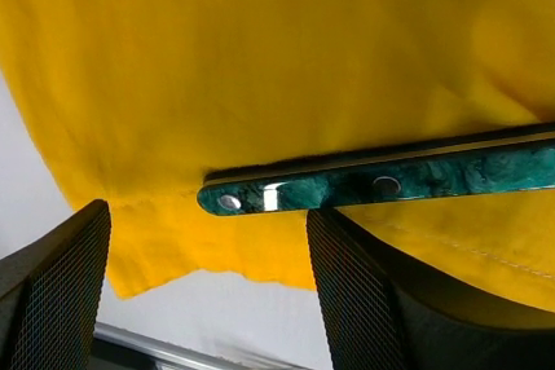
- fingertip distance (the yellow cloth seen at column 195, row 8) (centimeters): 6
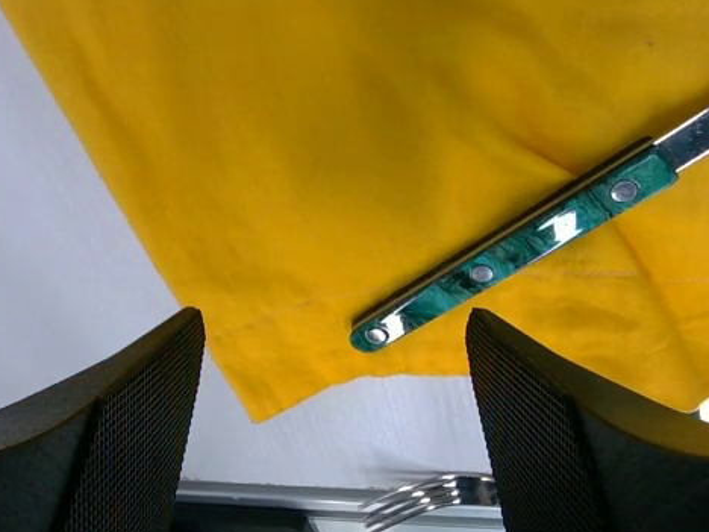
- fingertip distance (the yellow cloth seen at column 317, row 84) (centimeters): 6
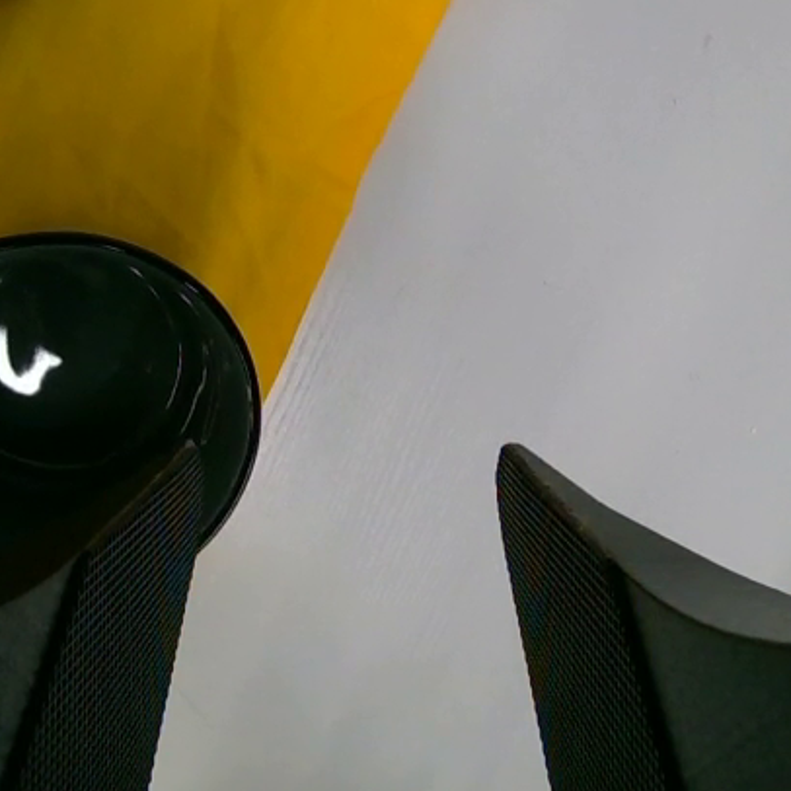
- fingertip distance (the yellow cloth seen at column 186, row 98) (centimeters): 15
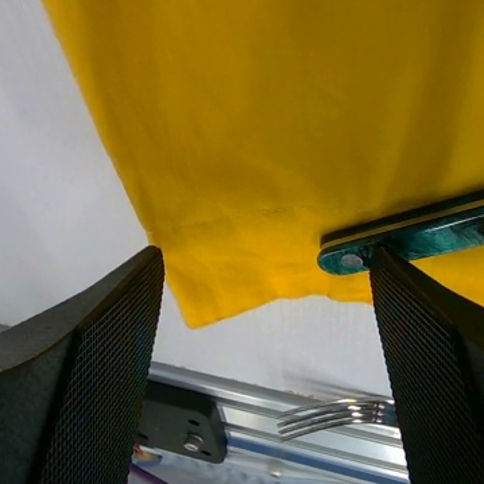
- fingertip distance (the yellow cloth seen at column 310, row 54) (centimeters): 6
